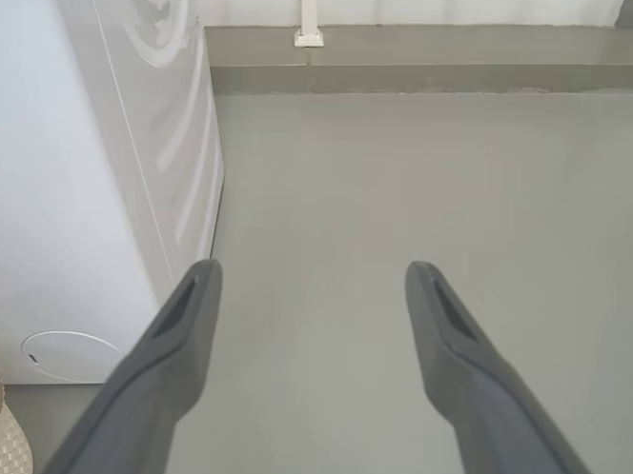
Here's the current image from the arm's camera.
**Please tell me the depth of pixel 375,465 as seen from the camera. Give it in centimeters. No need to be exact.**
50

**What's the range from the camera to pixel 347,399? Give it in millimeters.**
560

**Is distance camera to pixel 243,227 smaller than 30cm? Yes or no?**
No.

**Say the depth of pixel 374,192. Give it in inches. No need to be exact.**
33

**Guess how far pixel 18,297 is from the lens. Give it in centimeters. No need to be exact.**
42

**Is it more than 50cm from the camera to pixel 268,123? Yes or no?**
Yes.

